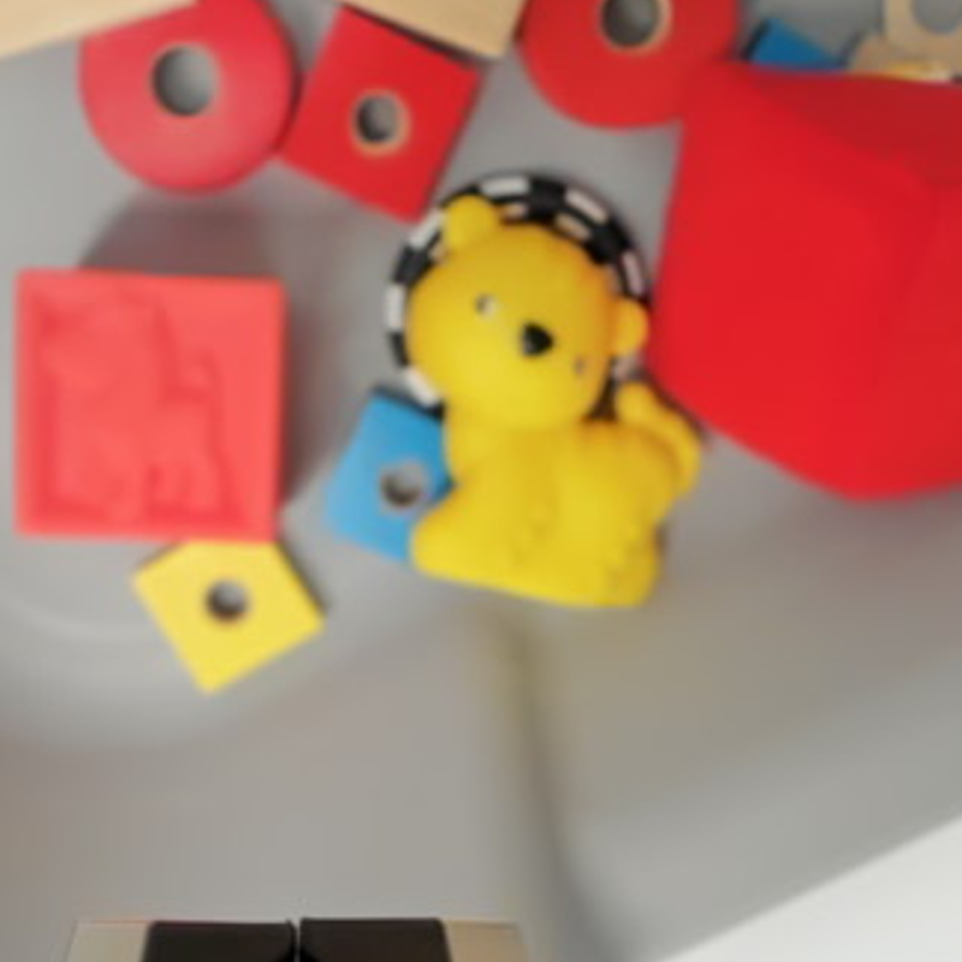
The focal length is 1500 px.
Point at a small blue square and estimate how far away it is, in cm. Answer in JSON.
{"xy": [387, 476], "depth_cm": 36.8}
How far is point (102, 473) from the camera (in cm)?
31.7
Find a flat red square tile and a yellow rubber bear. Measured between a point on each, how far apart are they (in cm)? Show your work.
Flat red square tile: pixel (152, 402), depth ≈ 31.2 cm
Yellow rubber bear: pixel (547, 417), depth ≈ 33.6 cm
Difference across the image ≈ 8.5 cm
Depth difference = 33.6 − 31.2 = 2.4 cm
Distance = √(difference across the image² + depth difference²) = √(8.5² + 2.4²) = 8.8 cm
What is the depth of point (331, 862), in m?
0.338
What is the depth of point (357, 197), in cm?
34.3
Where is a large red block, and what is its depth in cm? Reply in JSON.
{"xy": [898, 268], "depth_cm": 28.3}
